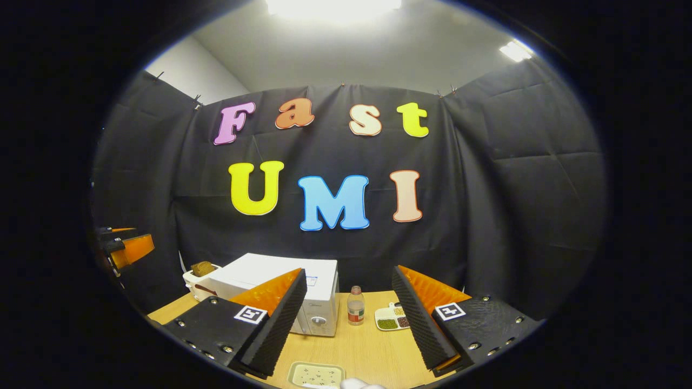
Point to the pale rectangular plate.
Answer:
[316, 374]

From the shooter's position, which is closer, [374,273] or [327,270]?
[327,270]

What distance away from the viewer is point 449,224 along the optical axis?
0.868 m

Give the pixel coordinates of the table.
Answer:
(373, 346)

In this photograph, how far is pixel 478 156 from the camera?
71.8 cm

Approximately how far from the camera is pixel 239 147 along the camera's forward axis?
83.8 cm

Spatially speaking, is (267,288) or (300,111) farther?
(300,111)

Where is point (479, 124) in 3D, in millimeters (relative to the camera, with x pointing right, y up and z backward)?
(738, 465, -663)

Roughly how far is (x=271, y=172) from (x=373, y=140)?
58.2cm

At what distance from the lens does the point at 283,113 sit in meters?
0.861

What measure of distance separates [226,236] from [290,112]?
89.2 cm

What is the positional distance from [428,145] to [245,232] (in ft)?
3.887

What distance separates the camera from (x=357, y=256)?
0.856 meters

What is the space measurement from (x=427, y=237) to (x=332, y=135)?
2.706ft

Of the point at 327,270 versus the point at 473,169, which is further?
the point at 473,169

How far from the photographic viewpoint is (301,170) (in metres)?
0.861

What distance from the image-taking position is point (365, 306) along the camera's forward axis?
62.8cm

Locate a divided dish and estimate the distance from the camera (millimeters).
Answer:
(393, 317), 507 millimeters

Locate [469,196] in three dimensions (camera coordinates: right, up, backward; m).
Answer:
(0.664, 0.010, -0.767)

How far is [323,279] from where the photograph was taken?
1.656 feet
